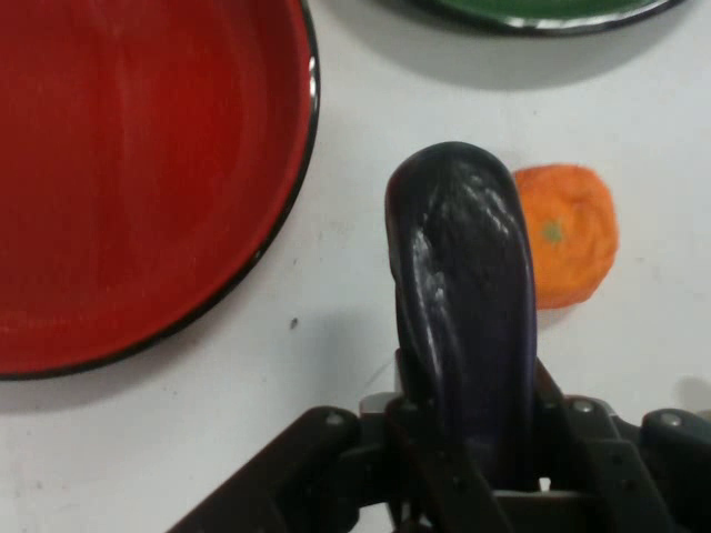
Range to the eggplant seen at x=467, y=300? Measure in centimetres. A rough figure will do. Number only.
15
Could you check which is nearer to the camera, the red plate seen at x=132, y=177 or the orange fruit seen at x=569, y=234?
orange fruit
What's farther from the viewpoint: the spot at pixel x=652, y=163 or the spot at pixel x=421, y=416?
spot at pixel x=652, y=163
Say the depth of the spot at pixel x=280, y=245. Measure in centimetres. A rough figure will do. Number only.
30
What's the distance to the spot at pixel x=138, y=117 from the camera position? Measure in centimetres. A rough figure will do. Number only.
31
